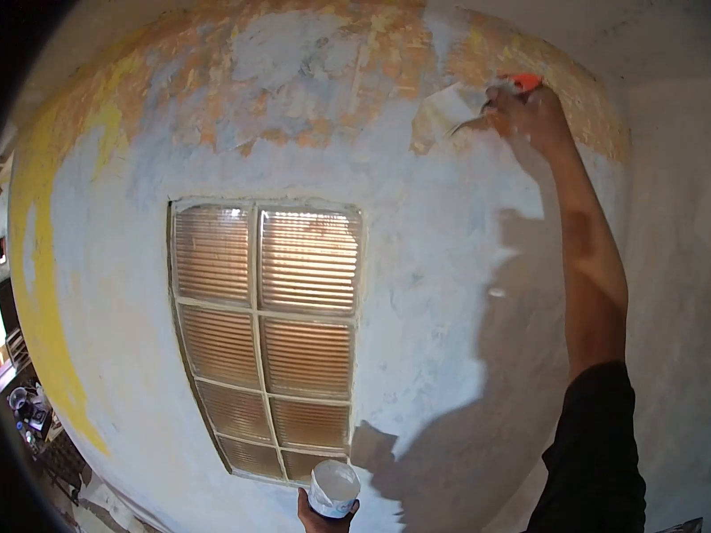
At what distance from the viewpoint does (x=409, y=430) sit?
50.7cm

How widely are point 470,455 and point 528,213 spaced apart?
0.607 meters

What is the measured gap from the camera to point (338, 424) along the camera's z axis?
528 millimetres

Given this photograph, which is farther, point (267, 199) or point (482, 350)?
point (482, 350)

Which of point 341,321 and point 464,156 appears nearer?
point 464,156

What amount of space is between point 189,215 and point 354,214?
0.304 m

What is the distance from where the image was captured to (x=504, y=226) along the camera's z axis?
1.355 feet

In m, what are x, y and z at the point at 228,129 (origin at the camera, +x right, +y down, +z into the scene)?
(-0.219, -0.223, 0.377)

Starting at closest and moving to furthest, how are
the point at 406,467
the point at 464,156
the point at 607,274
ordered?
1. the point at 607,274
2. the point at 464,156
3. the point at 406,467

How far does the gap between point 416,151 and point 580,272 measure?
0.292 meters

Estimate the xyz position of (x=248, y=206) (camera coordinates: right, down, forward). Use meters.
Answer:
(-0.179, -0.098, 0.423)

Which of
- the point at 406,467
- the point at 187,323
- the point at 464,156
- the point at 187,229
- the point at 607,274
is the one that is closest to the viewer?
the point at 607,274

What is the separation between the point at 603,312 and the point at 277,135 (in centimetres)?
49.2

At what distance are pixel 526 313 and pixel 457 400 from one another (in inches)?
9.08

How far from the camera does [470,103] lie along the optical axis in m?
0.304

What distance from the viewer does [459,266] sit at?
1.410ft

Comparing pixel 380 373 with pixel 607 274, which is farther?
pixel 380 373

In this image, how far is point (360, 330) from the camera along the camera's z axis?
0.459m

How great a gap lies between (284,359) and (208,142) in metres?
0.420

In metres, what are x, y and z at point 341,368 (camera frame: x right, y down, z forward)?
(-0.031, 0.195, 0.499)

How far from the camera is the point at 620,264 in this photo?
186 mm

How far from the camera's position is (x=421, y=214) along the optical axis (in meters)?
0.410

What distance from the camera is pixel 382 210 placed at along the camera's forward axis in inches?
16.05
